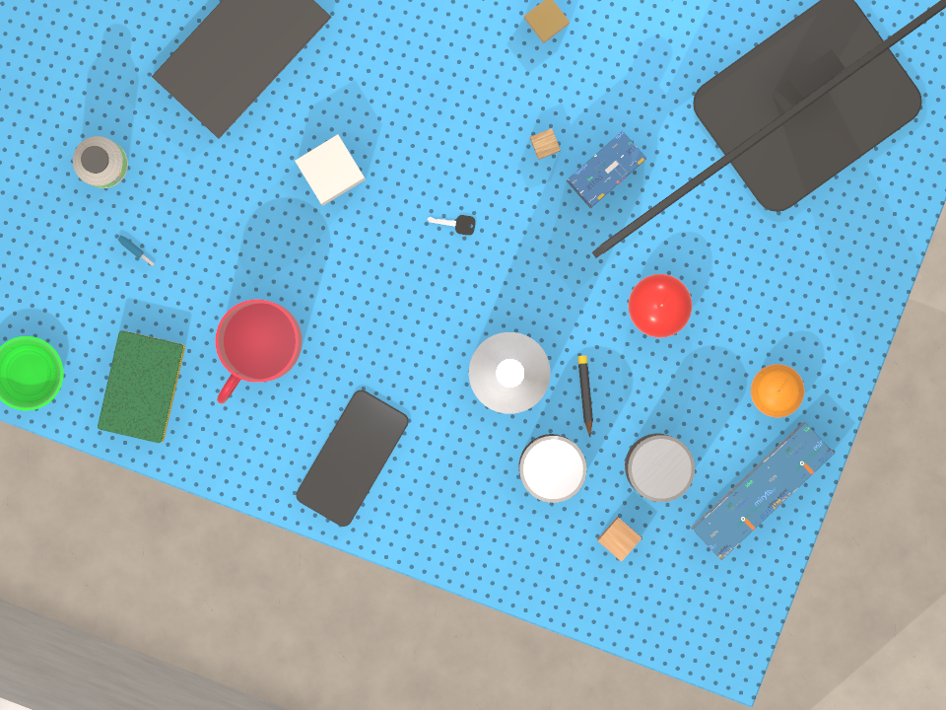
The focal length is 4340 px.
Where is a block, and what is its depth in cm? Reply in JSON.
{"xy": [330, 170], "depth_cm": 484.1}
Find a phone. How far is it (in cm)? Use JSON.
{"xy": [352, 458], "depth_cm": 489.0}
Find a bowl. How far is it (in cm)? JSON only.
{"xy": [29, 373], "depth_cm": 489.4}
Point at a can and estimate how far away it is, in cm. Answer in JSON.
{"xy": [552, 468], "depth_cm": 478.8}
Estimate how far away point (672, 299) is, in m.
4.834
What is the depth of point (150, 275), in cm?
489.8
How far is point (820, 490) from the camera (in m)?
4.898
